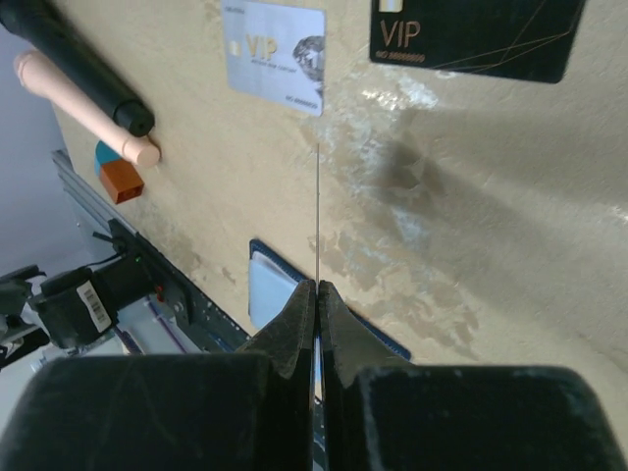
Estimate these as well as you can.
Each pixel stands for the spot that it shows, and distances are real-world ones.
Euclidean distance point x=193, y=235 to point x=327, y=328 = 34.7 centimeters
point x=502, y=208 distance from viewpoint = 17.3 centimeters
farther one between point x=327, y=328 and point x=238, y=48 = Point x=238, y=48
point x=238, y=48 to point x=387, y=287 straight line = 17.7 centimeters
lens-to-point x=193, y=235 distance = 41.2 centimeters
